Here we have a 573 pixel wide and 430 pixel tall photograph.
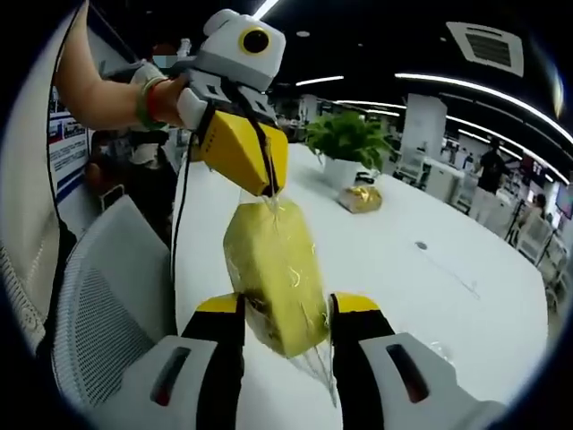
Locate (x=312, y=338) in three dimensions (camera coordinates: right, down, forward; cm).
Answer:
(1.2, 6.4, 8.1)

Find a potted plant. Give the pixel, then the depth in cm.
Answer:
[345,148], 68.2 cm

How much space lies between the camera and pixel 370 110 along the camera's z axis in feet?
15.171

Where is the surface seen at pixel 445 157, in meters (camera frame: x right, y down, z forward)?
(4.208, -1.481, 3.581)

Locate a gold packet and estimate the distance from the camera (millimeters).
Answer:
(360, 199), 578 millimeters

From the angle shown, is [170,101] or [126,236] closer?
[170,101]

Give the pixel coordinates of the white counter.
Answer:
(402, 288)

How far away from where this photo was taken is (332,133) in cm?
68.2

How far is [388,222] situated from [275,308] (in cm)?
58.0

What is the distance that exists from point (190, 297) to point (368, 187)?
0.621m

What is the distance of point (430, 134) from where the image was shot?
367.1 centimetres

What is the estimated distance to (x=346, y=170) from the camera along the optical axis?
73.1 cm

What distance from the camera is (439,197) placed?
2329mm

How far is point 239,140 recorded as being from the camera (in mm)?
80

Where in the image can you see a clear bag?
(274, 276)

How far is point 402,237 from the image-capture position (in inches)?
18.74

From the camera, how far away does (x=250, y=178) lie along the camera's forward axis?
0.269 feet

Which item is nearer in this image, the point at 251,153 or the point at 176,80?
the point at 251,153

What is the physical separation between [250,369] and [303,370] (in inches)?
2.75

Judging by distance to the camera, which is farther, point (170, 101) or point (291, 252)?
point (170, 101)

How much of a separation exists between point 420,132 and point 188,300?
5.684m
